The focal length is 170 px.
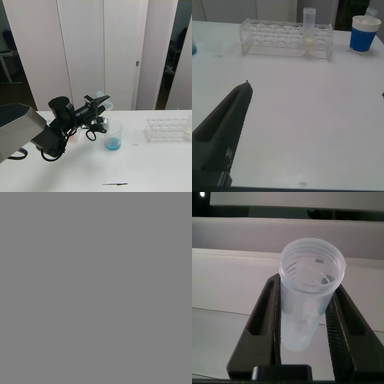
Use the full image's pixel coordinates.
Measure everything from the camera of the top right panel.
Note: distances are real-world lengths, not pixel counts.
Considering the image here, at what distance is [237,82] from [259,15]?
110.1 centimetres

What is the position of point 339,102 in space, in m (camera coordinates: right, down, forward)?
(0.102, 0.013, 0.335)

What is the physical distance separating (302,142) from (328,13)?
110.5cm

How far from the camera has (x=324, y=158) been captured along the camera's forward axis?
24.4 cm

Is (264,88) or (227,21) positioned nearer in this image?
(264,88)

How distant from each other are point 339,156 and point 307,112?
3.83 inches

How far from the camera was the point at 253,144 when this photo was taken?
26.4 centimetres

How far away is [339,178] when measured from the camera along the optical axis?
221 mm

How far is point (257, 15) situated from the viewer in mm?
1330

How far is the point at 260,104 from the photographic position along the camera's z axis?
332 mm

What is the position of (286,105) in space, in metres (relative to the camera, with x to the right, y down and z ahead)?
(-0.003, 0.019, 0.329)

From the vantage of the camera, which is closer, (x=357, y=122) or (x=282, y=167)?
(x=282, y=167)

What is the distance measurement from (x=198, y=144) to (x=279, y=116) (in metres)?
0.23

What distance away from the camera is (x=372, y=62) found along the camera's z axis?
460mm

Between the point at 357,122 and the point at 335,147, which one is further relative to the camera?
the point at 357,122

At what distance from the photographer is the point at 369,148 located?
0.25 metres

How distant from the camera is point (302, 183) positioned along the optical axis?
0.22m

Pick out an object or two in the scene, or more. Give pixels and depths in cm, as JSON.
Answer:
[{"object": "rack", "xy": [272, 38], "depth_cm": 48.7}]
